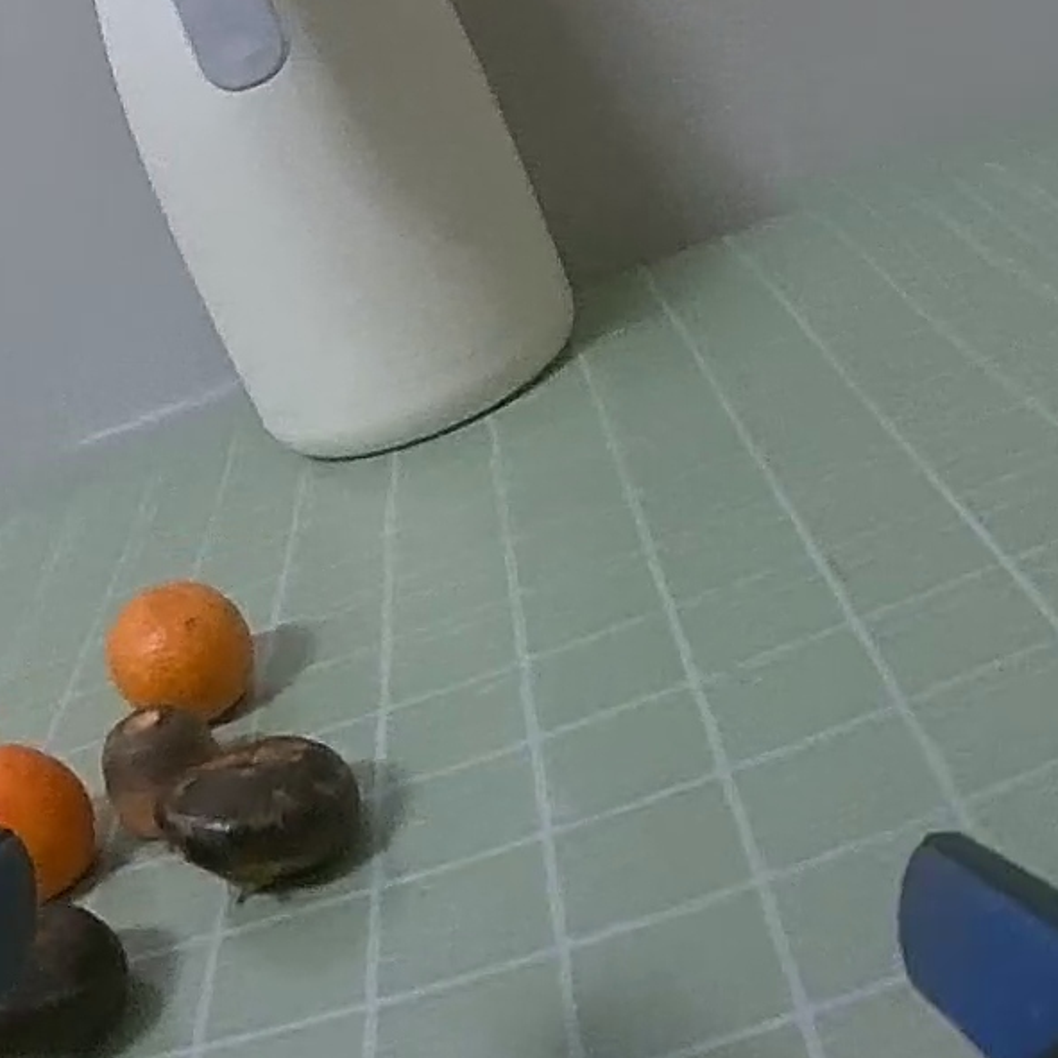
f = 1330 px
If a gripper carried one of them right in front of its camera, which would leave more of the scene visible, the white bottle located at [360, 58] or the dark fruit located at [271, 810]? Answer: The dark fruit.
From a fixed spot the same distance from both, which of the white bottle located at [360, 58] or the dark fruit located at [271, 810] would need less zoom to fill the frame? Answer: The white bottle.
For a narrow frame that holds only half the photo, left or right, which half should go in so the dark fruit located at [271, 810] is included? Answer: Left.
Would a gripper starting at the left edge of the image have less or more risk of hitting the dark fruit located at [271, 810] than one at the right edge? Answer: More.
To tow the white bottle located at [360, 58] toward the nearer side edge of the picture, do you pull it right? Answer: No.
